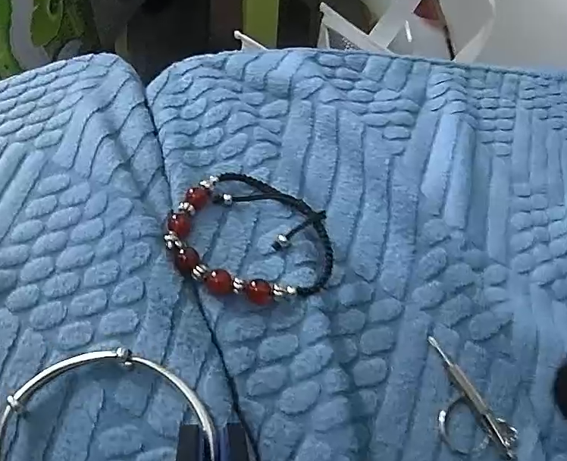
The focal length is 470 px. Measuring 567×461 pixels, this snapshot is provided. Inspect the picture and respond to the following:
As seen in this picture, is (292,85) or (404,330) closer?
(404,330)

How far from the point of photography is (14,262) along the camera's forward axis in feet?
0.468

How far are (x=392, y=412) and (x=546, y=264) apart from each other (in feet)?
0.341

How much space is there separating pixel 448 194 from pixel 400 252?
4.3 cm

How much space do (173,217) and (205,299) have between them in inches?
1.20

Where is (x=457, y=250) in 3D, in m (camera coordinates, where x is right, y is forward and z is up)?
(0.067, 0.171, -0.005)

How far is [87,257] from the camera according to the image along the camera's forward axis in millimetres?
147

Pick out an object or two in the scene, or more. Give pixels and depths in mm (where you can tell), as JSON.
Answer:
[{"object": "silver bangle", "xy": [93, 448]}, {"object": "blue textured cover", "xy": [442, 183], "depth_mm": 190}, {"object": "small key ring", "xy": [473, 411]}]

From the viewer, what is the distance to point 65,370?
0.124 m

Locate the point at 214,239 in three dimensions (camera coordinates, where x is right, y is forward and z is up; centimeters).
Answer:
(-2.3, 15.5, -0.3)

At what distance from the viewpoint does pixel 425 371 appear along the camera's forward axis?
0.142 m

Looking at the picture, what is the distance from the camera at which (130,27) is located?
59.8 cm

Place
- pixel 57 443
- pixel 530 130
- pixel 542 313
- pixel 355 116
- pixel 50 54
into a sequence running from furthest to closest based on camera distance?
pixel 50 54 → pixel 530 130 → pixel 355 116 → pixel 542 313 → pixel 57 443

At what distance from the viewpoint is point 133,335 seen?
0.437ft

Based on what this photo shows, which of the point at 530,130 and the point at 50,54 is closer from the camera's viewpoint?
the point at 530,130

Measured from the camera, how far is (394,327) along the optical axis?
0.488ft

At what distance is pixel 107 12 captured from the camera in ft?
1.787

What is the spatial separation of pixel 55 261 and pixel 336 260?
0.097m
